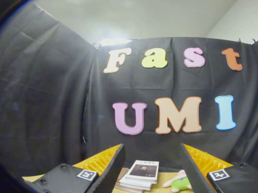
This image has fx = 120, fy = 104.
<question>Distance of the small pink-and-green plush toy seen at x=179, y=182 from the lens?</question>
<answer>Around 37.2 centimeters</answer>
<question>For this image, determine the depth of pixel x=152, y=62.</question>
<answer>Around 101.7 centimeters</answer>
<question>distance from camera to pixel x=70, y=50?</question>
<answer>Around 103.4 centimeters</answer>
